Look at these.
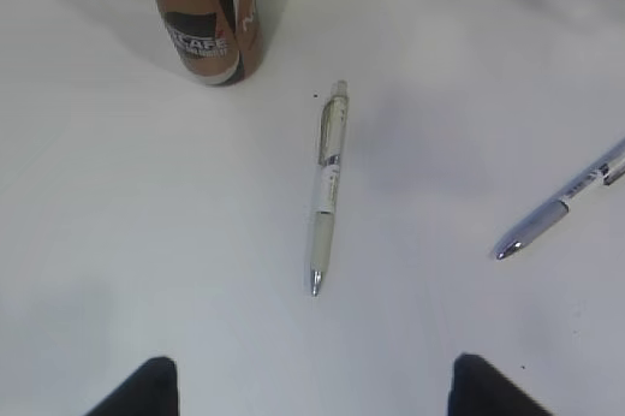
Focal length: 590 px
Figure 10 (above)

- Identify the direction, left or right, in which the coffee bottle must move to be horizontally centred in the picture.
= right
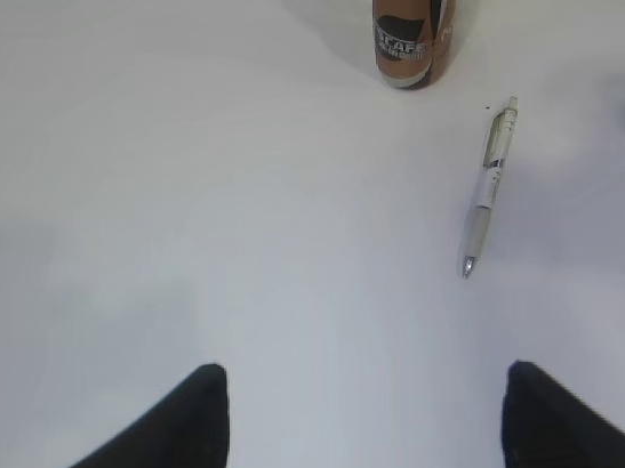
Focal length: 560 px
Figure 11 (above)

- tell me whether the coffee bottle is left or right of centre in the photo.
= right
